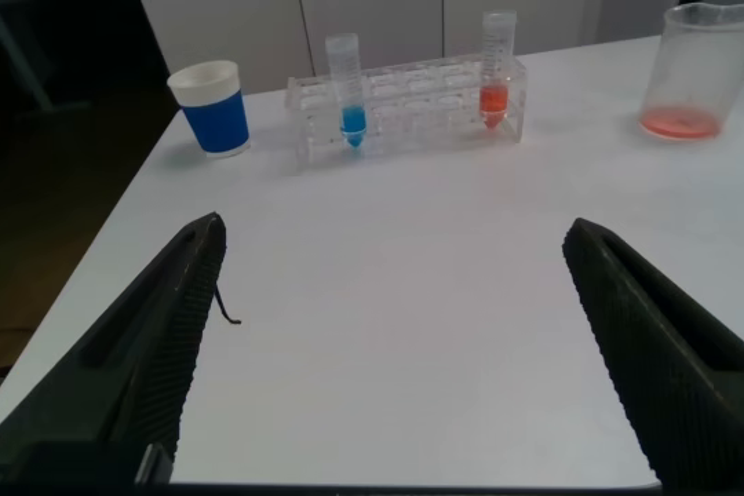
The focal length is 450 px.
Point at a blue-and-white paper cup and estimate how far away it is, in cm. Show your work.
Location: (205, 87)
Edge pixels: (201, 64), (216, 157)
Size in pixels = √((216 - 201)² + (157 - 64)²) = 94 px
True size ≈ 10.5 cm
Distance from the camera = focal length × true size / size in pixels = 450 × 10.5 / 94 = 50.3 cm
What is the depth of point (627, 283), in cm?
9.0
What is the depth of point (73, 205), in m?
2.054
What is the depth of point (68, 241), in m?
1.843
